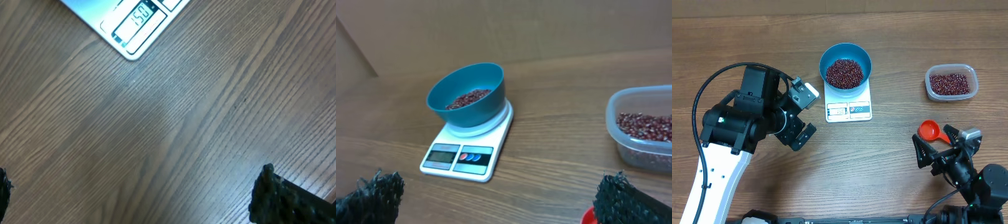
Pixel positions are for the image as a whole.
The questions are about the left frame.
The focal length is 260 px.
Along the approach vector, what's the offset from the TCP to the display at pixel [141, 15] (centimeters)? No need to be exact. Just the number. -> 26
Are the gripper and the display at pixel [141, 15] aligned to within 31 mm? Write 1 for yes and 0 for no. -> 1
